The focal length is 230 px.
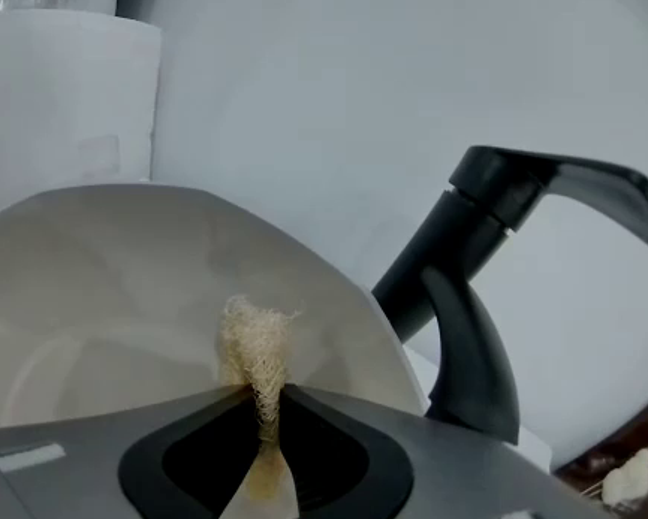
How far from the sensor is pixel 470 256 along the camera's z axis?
4.11 inches

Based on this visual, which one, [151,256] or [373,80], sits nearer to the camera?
[151,256]

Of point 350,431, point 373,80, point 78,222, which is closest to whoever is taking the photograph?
point 350,431

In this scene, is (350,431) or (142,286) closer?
(350,431)

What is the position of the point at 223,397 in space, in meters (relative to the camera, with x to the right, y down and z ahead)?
(-0.041, 0.060, 0.080)

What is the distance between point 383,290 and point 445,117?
0.152 metres

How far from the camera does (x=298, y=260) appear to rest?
0.433 ft

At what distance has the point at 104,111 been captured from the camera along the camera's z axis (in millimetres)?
172

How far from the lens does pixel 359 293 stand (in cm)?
11.9

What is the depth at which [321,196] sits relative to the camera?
0.739 feet

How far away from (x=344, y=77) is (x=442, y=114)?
0.088 m

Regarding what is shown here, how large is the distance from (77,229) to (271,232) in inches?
5.38

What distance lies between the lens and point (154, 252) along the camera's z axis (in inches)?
5.14

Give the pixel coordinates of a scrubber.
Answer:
(252,343)

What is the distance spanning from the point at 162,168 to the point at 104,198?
0.221 m

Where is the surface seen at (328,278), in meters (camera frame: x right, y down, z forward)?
(0.003, 0.011, 0.126)

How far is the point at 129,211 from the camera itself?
4.52 inches

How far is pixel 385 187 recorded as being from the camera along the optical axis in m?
0.203
